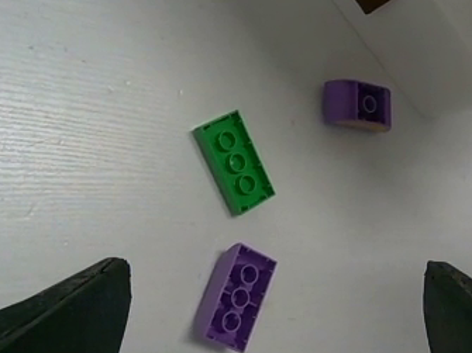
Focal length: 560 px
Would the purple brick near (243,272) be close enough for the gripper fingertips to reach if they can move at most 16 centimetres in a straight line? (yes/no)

No.

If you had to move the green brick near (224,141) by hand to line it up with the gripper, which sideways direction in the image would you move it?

Right.

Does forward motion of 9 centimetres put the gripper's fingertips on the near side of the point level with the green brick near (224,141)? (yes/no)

Yes.

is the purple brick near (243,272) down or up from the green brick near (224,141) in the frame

Down.

